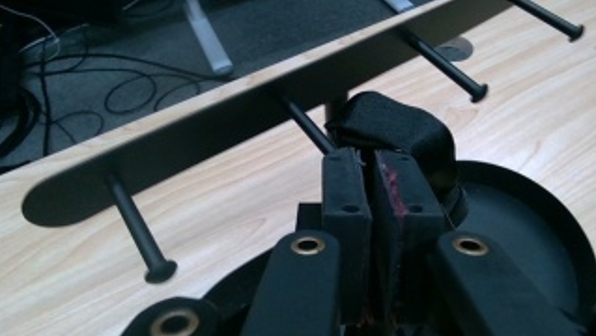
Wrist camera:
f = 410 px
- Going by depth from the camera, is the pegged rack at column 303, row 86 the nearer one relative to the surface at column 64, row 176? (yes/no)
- No.
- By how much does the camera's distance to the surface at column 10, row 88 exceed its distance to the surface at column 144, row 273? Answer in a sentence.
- The front-to-back separation from the surface at column 144, row 273 back to the surface at column 10, row 88 is 1067 millimetres.
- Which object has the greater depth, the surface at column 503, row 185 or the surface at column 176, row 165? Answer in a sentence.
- For the surface at column 503, row 185 versus the surface at column 176, row 165, the deeper object is the surface at column 503, row 185.
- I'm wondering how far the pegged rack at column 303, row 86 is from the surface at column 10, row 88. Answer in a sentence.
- The distance of the surface at column 10, row 88 from the pegged rack at column 303, row 86 is about 1580 millimetres.
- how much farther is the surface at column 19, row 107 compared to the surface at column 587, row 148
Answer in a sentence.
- The surface at column 19, row 107 sits deeper in the scene than the surface at column 587, row 148, by 1041 millimetres.
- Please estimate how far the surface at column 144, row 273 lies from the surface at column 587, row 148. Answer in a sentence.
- distance from the surface at column 144, row 273 to the surface at column 587, row 148 is roughly 392 millimetres
